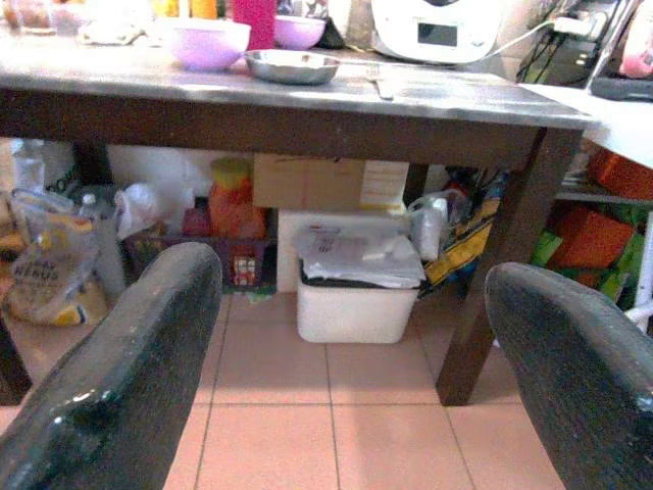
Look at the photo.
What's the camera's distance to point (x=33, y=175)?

roughly 110.4 cm

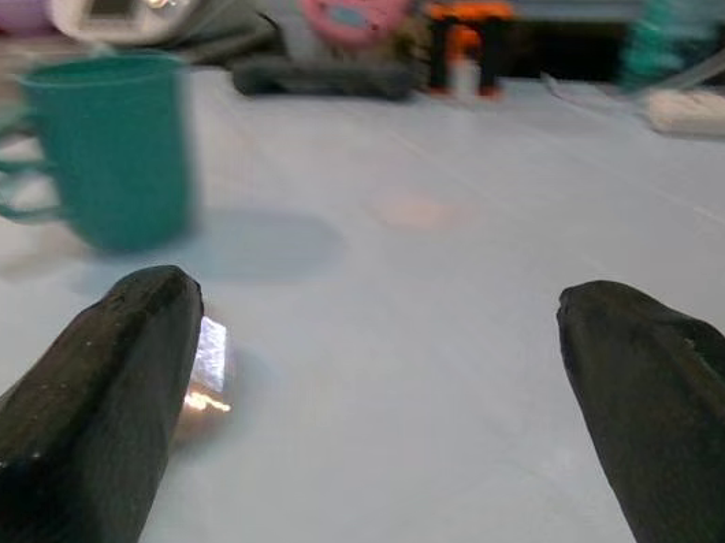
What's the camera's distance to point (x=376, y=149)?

roughly 45.3 cm

